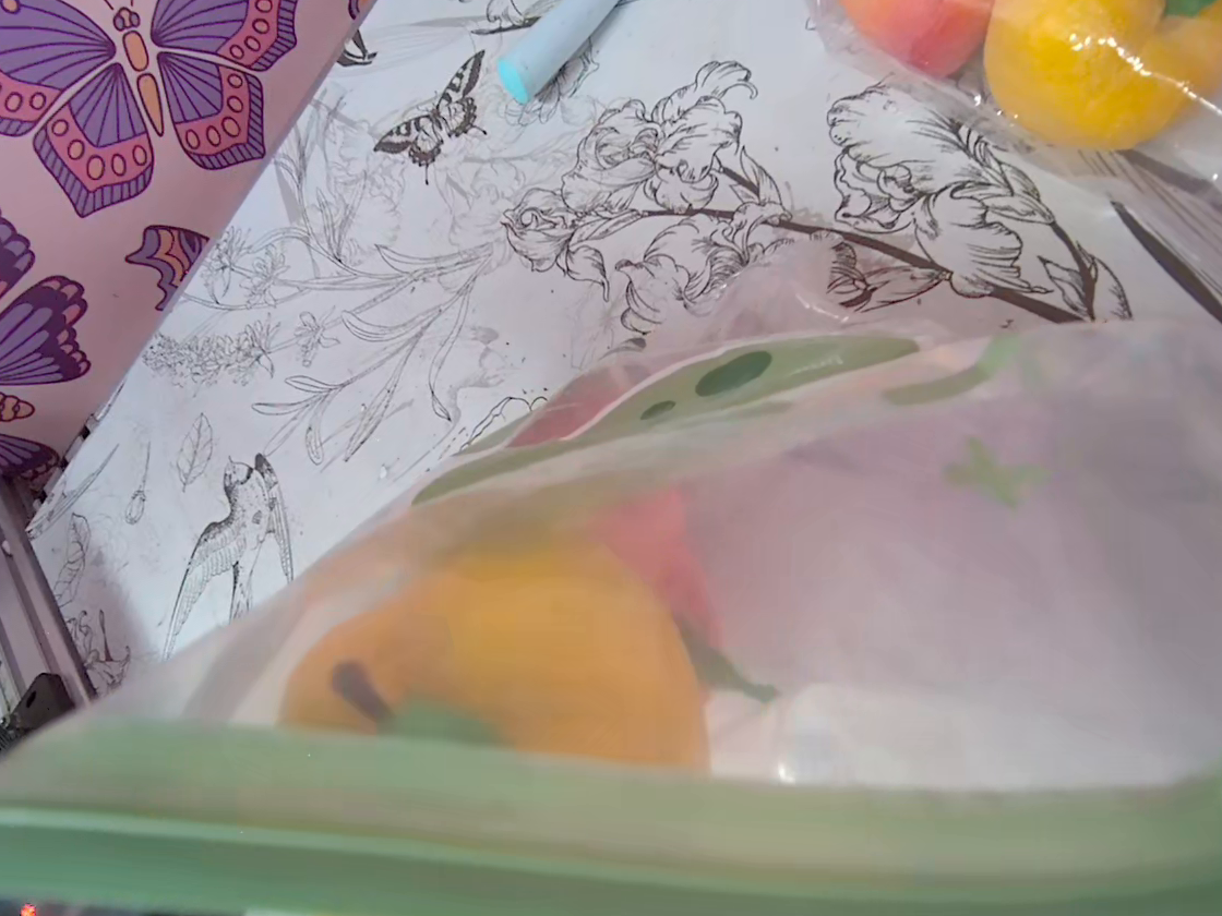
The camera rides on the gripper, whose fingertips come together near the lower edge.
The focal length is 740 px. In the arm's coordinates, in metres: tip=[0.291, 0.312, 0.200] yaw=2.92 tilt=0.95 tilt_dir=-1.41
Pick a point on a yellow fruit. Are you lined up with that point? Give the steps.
Yellow fruit: pixel (1099, 69)
Spot straight below the gripper: (572, 906)
Error right in the image ≈ 0.118 m
Error up in the image ≈ 0.214 m
Image right, in the arm's axes = (cos(yaw), sin(yaw)) = (cos(2.92), sin(2.92)) = (-0.976, 0.220)
Image up, in the arm's axes = (-sin(yaw), cos(yaw)) = (-0.220, -0.976)
Move = error right × image right + error up × image up = 0.118 × (-0.976, 0.220) + 0.214 × (-0.220, -0.976) = (-0.162, -0.183) m
Target = tip + move = (0.291, 0.312) + (-0.162, -0.183) = (0.129, 0.129) m
Distance to move = √((-0.162)² + (-0.183)²) = 0.244 m
Lined up (within 0.02 m)? 0.244 ≥ 0.02, so no
